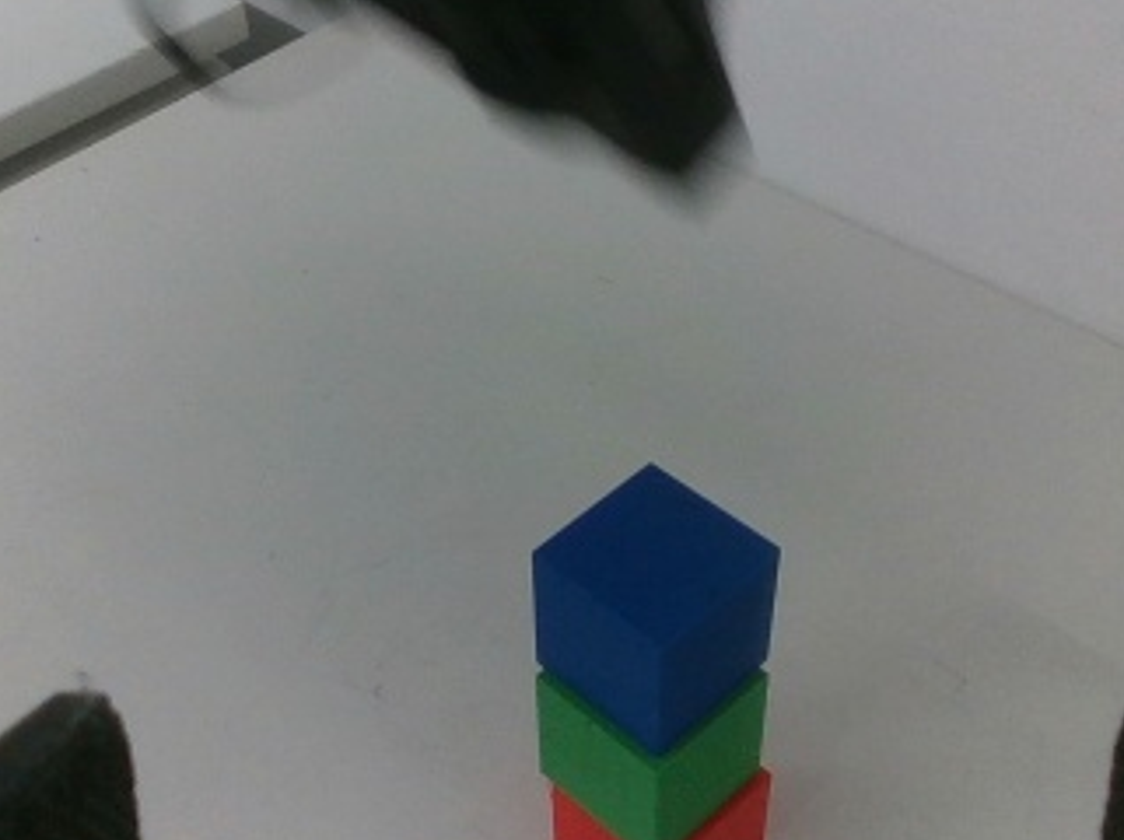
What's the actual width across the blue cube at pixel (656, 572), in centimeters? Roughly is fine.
About 7 cm.
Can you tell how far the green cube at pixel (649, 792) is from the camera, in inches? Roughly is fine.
Approximately 18 in.
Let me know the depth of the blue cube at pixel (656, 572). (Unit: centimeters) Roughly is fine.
Roughly 42 cm from the viewpoint.
